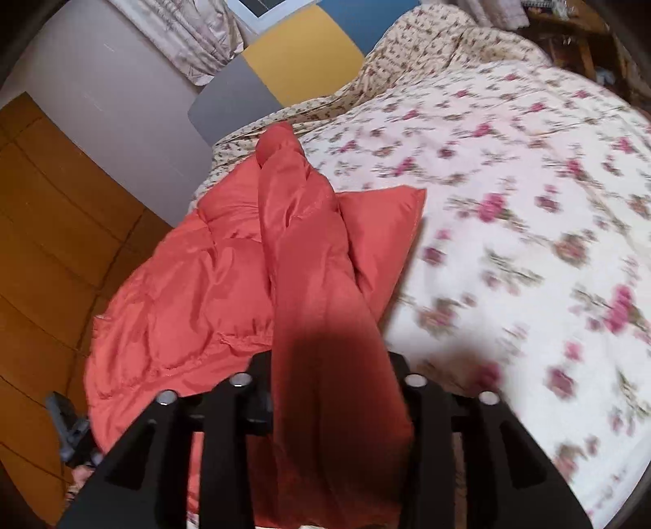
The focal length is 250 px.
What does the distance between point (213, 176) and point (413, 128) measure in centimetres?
85.1

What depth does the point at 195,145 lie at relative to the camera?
48.29 inches

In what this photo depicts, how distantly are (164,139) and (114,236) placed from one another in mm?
713

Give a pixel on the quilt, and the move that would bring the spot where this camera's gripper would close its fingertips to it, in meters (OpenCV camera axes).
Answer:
(529,204), offset (0.151, -0.087, 0.006)

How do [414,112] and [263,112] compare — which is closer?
[414,112]

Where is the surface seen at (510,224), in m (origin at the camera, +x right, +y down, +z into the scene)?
(0.130, -0.034, 0.139)

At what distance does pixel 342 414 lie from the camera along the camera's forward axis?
64 millimetres

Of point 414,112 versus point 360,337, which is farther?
point 414,112

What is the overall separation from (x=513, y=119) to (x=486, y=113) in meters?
0.038

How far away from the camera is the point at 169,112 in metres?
1.018

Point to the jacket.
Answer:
(212, 285)

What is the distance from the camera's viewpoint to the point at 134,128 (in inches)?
40.57

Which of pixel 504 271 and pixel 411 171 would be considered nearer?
pixel 504 271

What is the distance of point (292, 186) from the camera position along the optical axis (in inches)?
5.69

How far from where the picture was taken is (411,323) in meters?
0.150

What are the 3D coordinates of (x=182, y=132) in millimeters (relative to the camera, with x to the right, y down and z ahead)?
(-849, -834, 1140)

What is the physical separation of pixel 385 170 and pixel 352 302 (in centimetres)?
20.9

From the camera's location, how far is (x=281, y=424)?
0.064 metres

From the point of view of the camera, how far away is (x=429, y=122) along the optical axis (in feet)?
0.828
